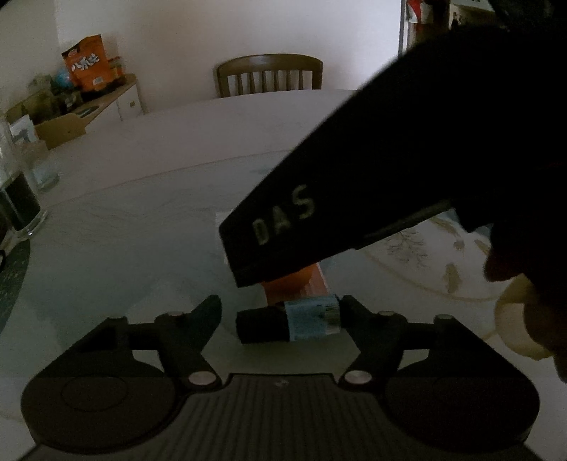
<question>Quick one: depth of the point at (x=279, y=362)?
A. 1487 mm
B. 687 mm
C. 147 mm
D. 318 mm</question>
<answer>C.</answer>
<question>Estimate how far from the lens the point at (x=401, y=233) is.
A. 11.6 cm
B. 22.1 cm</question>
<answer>B.</answer>
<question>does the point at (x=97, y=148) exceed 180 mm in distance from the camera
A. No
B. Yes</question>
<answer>B.</answer>
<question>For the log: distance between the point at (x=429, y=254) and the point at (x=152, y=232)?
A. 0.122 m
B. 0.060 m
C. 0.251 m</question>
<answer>C.</answer>
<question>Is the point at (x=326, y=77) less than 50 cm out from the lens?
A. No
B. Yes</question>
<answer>A.</answer>
